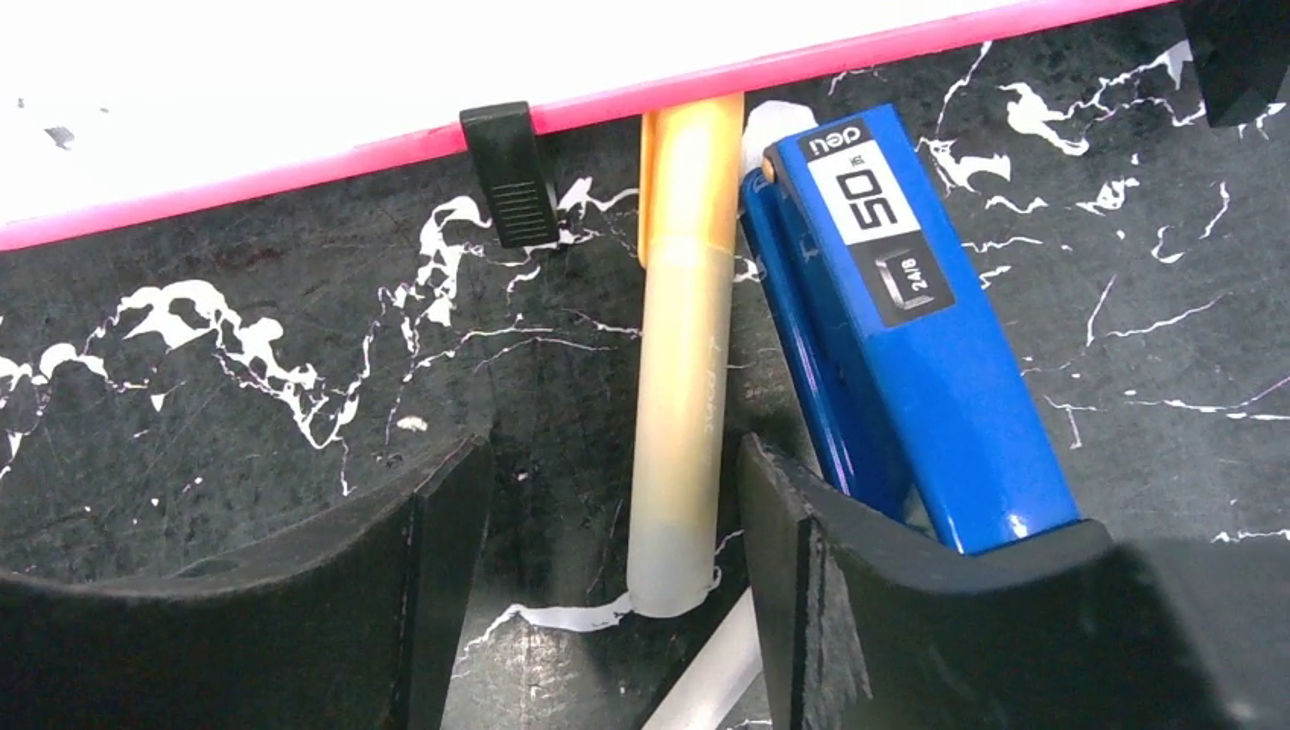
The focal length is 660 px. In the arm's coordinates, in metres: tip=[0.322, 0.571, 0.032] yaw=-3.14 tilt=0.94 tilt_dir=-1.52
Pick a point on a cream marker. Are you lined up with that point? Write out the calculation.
Cream marker: at (677, 350)
Spot straight below the gripper: (614, 448)
Gap right in the picture ≈ 0.015 m
Gap up in the picture ≈ 0.021 m
Picture right, in the arm's axes = (cos(yaw), sin(yaw)) = (cos(-3.14), sin(-3.14)) = (-1.000, -0.002)
Picture up, in the arm's axes = (-sin(yaw), cos(yaw)) = (0.002, -1.000)
Move = gap right × picture right + gap up × picture up = 0.015 × (-1.000, -0.002) + 0.021 × (0.002, -1.000) = (-0.015, -0.021) m
Target = tip + move = (0.322, 0.571) + (-0.015, -0.021) = (0.307, 0.550) m
Length of the move = √((-0.015)² + (-0.021)²) = 0.026 m
Lined up (within 0.02 m)? 0.026 ≥ 0.02, so no
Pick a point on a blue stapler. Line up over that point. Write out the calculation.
Blue stapler: at (898, 335)
Spot straight below the gripper: (614, 448)
Gap right in the picture ≈ 0.052 m
Gap up in the picture ≈ 0.021 m
Picture right, in the arm's axes = (cos(yaw), sin(yaw)) = (cos(-3.14), sin(-3.14)) = (-1.000, -0.002)
Picture up, in the arm's axes = (-sin(yaw), cos(yaw)) = (0.002, -1.000)
Move = gap right × picture right + gap up × picture up = 0.052 × (-1.000, -0.002) + 0.021 × (0.002, -1.000) = (-0.052, -0.021) m
Target = tip + move = (0.322, 0.571) + (-0.052, -0.021) = (0.270, 0.550) m
Length of the move = √((-0.052)² + (-0.021)²) = 0.056 m
Lined up to begin with (within 0.02 m)? 0.056 ≥ 0.02, so no
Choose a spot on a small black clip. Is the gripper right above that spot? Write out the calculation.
Small black clip: at (507, 171)
Spot straight below the gripper: (614, 448)
Gap right in the picture ≈ -0.018 m
Gap up in the picture ≈ 0.055 m
Picture right, in the arm's axes = (cos(yaw), sin(yaw)) = (cos(-3.14), sin(-3.14)) = (-1.000, -0.002)
Picture up, in the arm's axes = (-sin(yaw), cos(yaw)) = (0.002, -1.000)
Move = gap right × picture right + gap up × picture up = -0.018 × (-1.000, -0.002) + 0.055 × (0.002, -1.000) = (0.018, -0.055) m
Target = tip + move = (0.322, 0.571) + (0.018, -0.055) = (0.340, 0.516) m
Length of the move = √(0.018² + (-0.055)²) = 0.058 m
Lined up (within 0.02 m)? 0.058 ≥ 0.02, so no
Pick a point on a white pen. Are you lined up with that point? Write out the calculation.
White pen: at (715, 677)
Spot straight below the gripper: (614, 448)
Gap right in the picture ≈ 0.023 m
Gap up in the picture ≈ -0.053 m
Picture right, in the arm's axes = (cos(yaw), sin(yaw)) = (cos(-3.14), sin(-3.14)) = (-1.000, -0.002)
Picture up, in the arm's axes = (-sin(yaw), cos(yaw)) = (0.002, -1.000)
Move = gap right × picture right + gap up × picture up = 0.023 × (-1.000, -0.002) + (-0.053) × (0.002, -1.000) = (-0.023, 0.053) m
Target = tip + move = (0.322, 0.571) + (-0.023, 0.053) = (0.299, 0.624) m
Length of the move = √((-0.023)² + 0.053²) = 0.058 m
Lined up (within 0.02 m)? 0.058 ≥ 0.02, so no
